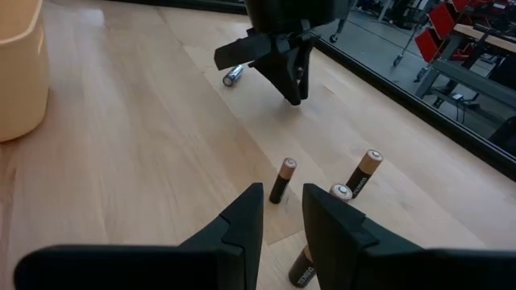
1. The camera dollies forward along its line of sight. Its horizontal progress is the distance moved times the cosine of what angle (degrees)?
38
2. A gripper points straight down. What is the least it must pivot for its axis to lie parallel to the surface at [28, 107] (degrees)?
10
